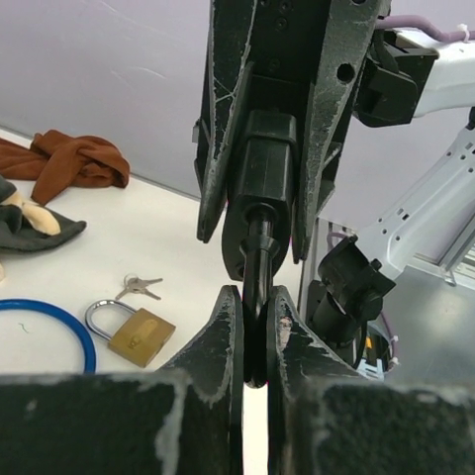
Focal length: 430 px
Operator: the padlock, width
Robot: Approximately 5.6 centimetres.
